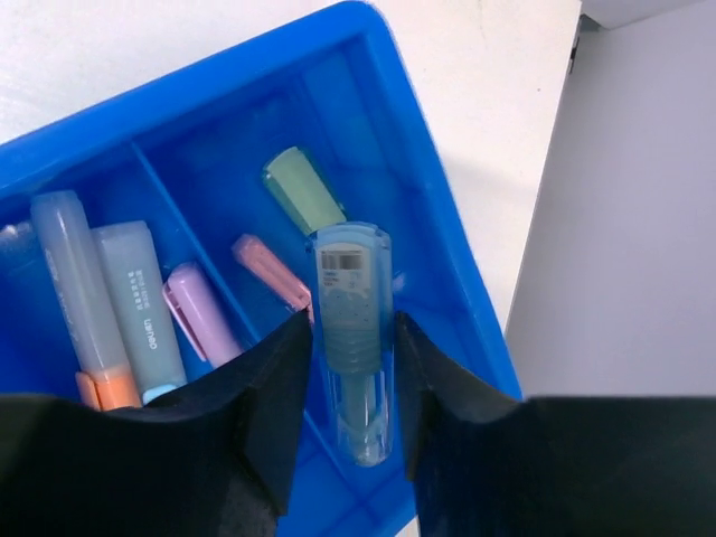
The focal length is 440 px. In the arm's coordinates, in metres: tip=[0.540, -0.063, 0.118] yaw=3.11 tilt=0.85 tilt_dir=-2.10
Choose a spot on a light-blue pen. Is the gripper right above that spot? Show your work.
Light-blue pen: at (350, 285)
Spot straight below the gripper: (350, 321)
Offset right in the picture ≈ -0.006 m
Offset up in the picture ≈ 0.015 m
Picture right, in the arm's axes = (cos(yaw), sin(yaw)) = (cos(3.11), sin(3.11)) = (-1.000, 0.032)
Picture up, in the arm's axes = (-sin(yaw), cos(yaw)) = (-0.032, -1.000)
Move = offset right × picture right + offset up × picture up = -0.006 × (-1.000, 0.032) + 0.015 × (-0.032, -1.000) = (0.006, -0.015) m
Target = tip + move = (0.540, -0.063) + (0.006, -0.015) = (0.546, -0.078) m
Length of the move = √(0.006² + (-0.015)²) = 0.016 m
Lined up (within 0.02 m)? 0.016 < 0.02, so yes
